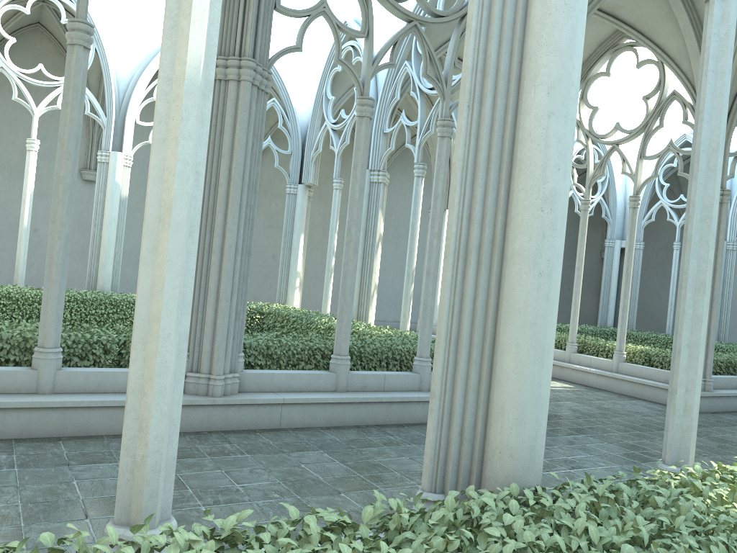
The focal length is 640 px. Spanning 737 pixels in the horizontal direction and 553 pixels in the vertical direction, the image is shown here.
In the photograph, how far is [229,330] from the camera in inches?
279

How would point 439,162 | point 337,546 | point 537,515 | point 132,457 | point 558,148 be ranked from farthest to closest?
point 439,162 → point 558,148 → point 537,515 → point 132,457 → point 337,546

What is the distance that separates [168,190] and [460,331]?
4.93 feet

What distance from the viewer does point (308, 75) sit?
1825cm

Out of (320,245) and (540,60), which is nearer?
(540,60)

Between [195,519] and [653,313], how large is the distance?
25974 mm

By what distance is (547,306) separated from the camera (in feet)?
9.72

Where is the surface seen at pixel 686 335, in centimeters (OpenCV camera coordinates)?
(202, 37, 406)

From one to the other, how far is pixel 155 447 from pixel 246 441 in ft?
14.6

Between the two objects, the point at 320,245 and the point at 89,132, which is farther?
the point at 320,245

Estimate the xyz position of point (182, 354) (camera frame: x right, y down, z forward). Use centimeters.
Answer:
(-71, 30, 244)

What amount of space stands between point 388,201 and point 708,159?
19.3 metres

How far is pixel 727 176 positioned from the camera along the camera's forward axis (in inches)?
484

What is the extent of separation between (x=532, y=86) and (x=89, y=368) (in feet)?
18.1

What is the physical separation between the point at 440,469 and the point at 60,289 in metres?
4.81

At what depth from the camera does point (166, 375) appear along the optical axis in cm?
235

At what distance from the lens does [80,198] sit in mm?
17981

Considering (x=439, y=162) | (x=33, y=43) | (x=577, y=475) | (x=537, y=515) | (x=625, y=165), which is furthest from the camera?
(x=33, y=43)

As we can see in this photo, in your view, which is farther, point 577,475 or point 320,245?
point 320,245

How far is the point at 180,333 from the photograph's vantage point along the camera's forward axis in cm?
242

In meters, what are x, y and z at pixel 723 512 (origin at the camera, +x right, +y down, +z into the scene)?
(1.58, 1.05, 2.84)

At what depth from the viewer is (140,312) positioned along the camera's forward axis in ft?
7.74

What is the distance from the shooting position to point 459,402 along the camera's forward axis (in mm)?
3052
